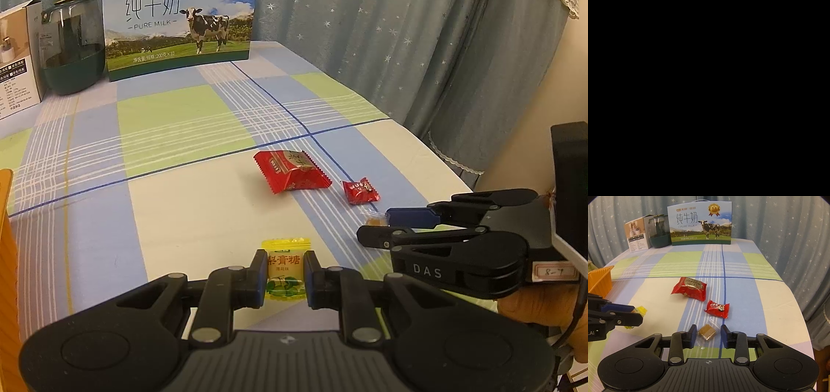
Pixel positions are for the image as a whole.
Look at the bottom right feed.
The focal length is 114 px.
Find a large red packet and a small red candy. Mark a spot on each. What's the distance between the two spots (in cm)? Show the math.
Large red packet: at (690, 288), depth ≈ 21.0 cm
Small red candy: at (717, 309), depth ≈ 18.5 cm
Difference in the image plane ≈ 6.0 cm
Depth difference = 21.0 − 18.5 = 2.5 cm
Total distance = √(difference in the image plane² + depth difference²) = √(6.0² + 2.5²) = 6.5 cm
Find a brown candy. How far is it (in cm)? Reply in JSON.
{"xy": [706, 332], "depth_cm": 16.6}
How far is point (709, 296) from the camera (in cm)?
22.9
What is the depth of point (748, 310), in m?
0.201
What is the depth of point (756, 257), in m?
0.356
